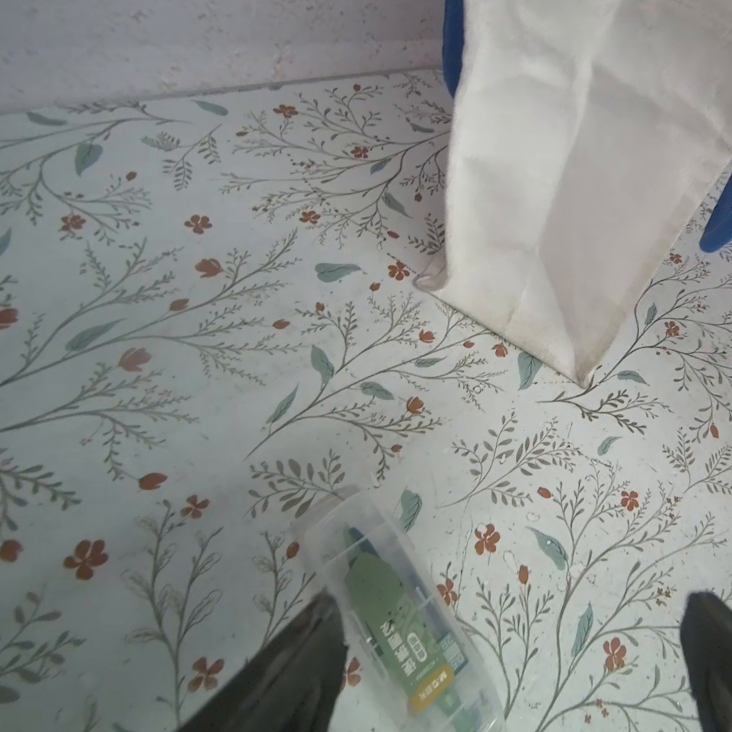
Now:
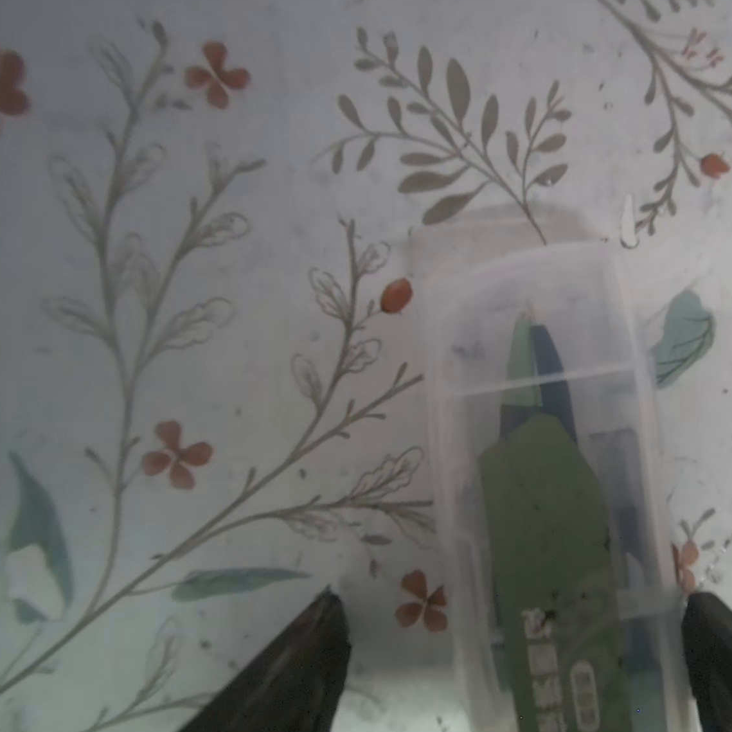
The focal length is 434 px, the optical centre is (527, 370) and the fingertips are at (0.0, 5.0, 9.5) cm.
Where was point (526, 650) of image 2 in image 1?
[387, 641]
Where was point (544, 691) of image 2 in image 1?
[400, 654]
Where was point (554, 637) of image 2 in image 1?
[396, 629]
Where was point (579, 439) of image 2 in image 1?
[382, 559]
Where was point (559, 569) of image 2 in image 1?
[387, 603]
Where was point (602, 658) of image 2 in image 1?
[417, 628]
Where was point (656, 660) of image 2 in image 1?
[443, 619]
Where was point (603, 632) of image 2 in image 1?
[413, 617]
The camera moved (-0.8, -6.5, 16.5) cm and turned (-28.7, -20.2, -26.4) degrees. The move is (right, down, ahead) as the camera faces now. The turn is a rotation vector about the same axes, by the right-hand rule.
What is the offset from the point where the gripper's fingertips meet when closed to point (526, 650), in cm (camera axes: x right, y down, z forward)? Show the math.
In image 1: (387, 641)
Lens distortion: small
Corrected for the turn = (387, 641) rotated by (28.7, 20.2, 26.4) degrees = (509, 352)
Parallax in y = 352 - 650 = -298 px
Pixels from centre = 352 - 370 = -18 px
Depth = (focal length * move down - pixels from centre * move ahead) / parallax = (434 * (-6.5) - (-18) * 16.5) / (-298) = (-2821 - (-297)) / (-298) = -2524 / (-298) = 8.5 cm
Right of the camera ≈ 0.0 cm
Down from the camera ≈ 5.1 cm
Offset = (right, down, depth) - fingertips = (0.0, 5.1, 8.5) - (0.0, 5.0, 9.5) = (0.0, 0.1, -1.0) cm
Between the fingers? yes
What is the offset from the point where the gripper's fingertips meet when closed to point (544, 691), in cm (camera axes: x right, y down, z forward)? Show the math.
In image 1: (400, 654)
Lens distortion: small
Corrected for the turn = (400, 654) rotated by (28.7, 20.2, 26.4) degrees = (515, 366)
Parallax in y = 366 - 691 = -325 px
Pixels from centre = 366 - 370 = -4 px
Depth = (focal length * move down - pixels from centre * move ahead) / parallax = (434 * (-6.5) - (-4) * 16.5) / (-325) = (-2821 - (-66)) / (-325) = -2755 / (-325) = 8.5 cm
Right of the camera ≈ 0.3 cm
Down from the camera ≈ 5.9 cm
Offset = (right, down, depth) - fingertips = (0.3, 5.9, 8.5) - (0.0, 5.0, 9.5) = (0.3, 0.9, -1.0) cm
Between the fingers? yes
